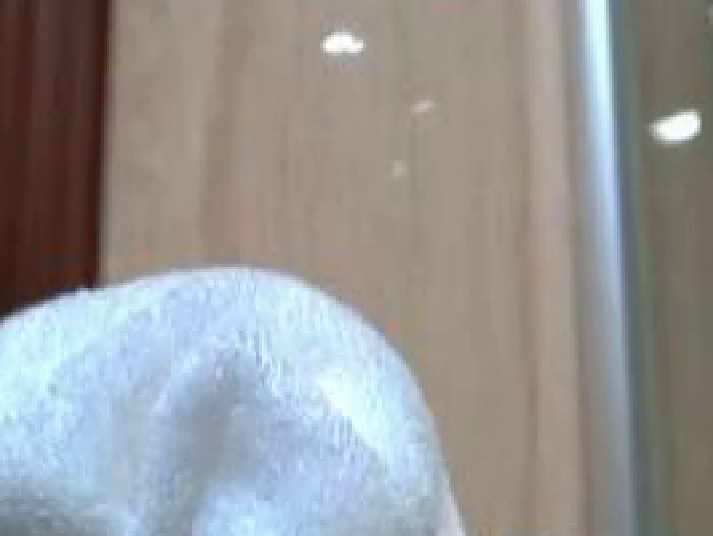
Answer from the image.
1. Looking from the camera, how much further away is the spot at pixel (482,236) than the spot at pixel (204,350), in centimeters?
The spot at pixel (482,236) is 50 centimeters farther back.
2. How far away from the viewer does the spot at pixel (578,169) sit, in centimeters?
It's about 82 centimeters away.
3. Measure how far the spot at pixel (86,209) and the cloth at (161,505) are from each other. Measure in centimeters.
Looks like 24 centimeters.
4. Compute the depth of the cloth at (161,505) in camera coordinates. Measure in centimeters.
Around 19 centimeters.
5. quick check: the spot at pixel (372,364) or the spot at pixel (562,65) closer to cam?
The spot at pixel (372,364) is nearer the lens.
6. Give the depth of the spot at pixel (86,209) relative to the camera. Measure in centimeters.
Maybe 40 centimeters.
